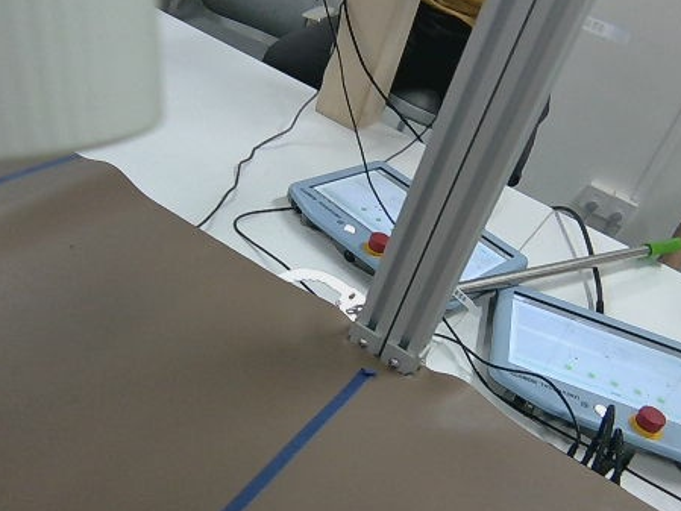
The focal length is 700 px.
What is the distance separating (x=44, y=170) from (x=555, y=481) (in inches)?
22.12

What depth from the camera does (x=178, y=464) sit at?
47.1 cm

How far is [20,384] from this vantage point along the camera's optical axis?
49.0cm

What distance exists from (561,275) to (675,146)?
1487mm

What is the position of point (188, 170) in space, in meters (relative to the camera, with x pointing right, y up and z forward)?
(-0.215, 0.120, 0.998)

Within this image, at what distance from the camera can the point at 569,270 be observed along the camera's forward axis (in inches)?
39.05

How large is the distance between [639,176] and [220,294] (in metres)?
2.06

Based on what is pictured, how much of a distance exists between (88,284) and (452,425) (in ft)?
1.07

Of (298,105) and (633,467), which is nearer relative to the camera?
(633,467)

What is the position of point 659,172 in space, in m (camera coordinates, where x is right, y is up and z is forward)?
(1.051, 0.275, 2.302)

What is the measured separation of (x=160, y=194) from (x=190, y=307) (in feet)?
1.21

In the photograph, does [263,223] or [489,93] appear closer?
[489,93]

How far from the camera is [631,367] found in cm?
84.0

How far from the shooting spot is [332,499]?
0.48 metres

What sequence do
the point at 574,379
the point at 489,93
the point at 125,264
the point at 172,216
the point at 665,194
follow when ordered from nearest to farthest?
the point at 489,93, the point at 125,264, the point at 172,216, the point at 574,379, the point at 665,194

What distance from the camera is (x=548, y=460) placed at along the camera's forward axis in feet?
1.85

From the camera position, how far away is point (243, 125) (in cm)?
116.4

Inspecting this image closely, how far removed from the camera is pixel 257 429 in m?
0.51

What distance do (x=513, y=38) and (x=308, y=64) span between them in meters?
1.03

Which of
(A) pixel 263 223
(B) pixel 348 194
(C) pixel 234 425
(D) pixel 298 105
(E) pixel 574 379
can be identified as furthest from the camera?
(D) pixel 298 105

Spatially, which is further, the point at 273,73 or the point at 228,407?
the point at 273,73

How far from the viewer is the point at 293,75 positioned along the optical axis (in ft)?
4.73

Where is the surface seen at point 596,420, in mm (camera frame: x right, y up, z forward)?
(269, -174, 729)
